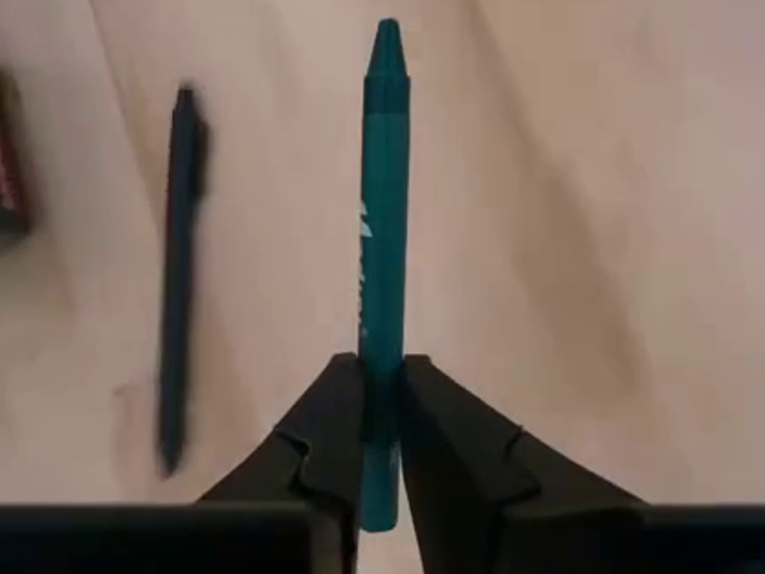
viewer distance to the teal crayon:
3.6 inches
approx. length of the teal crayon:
3.4 inches
